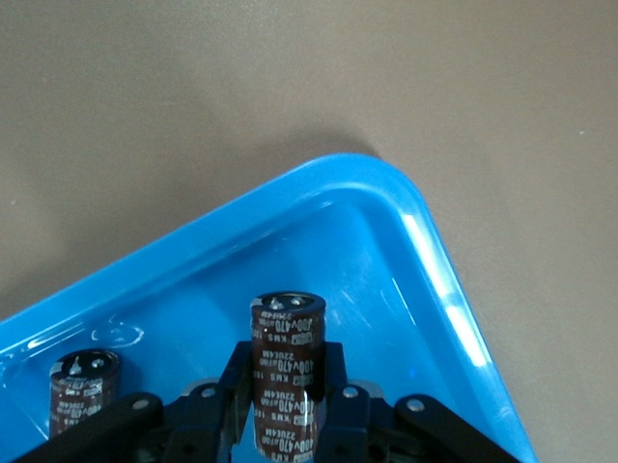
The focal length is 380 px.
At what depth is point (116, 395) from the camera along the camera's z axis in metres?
0.19

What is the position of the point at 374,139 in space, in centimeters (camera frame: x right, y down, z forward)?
(2.9, -4.5, 17.4)

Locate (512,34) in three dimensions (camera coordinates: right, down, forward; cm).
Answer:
(8.8, -8.8, 16.2)

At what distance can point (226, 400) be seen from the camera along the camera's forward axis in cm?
11.5

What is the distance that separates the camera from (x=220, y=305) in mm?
191

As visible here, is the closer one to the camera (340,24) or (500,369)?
(340,24)

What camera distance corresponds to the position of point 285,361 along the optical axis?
137 mm

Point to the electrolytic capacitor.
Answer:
(287,371)

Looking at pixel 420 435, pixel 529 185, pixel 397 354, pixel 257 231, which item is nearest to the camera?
pixel 420 435

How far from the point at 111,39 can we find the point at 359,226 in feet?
0.46

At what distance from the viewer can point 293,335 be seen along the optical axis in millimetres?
136

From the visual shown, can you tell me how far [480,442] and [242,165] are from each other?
0.14 meters

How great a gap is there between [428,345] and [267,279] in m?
0.09

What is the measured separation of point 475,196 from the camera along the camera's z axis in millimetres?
180

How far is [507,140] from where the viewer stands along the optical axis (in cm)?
17.4

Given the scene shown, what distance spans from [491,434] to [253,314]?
13.3 cm

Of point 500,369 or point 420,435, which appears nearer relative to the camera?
point 420,435

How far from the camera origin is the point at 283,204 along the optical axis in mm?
149
